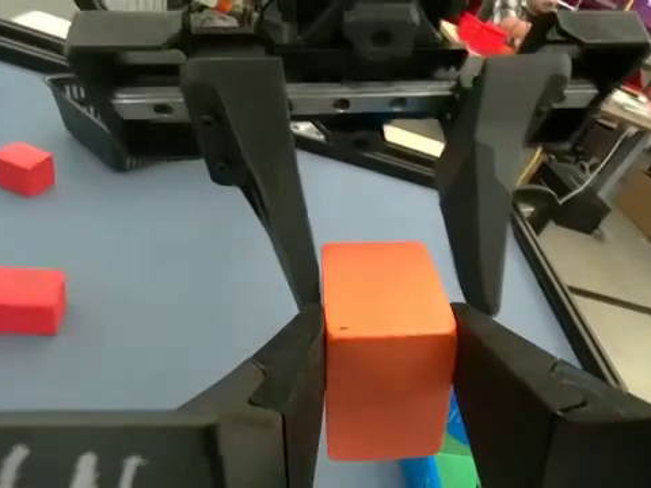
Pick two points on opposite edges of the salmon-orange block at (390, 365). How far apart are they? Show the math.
Actual size ≈ 5.5 cm
Edges: (387, 243), (393, 458)
Size in the image = √((393 - 387)² + (458 - 243)²) = 215 px
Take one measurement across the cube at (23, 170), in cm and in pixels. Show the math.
Actual size ≈ 4.3 cm
Edges: (23, 143), (23, 195)
Size in the image = 195 - 143 = 52 px
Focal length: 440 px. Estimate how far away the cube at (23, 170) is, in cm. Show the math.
Depth = focal length × actual size / size in the image = 440 × 4.3 / 52 = 36.4 cm
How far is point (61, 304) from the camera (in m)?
0.278
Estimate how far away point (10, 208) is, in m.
0.337
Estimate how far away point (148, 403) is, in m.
0.260
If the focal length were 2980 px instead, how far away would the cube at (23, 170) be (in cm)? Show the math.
Depth = focal length × actual size / size in the image = 2980 × 4.3 / 52 = 246.4 cm
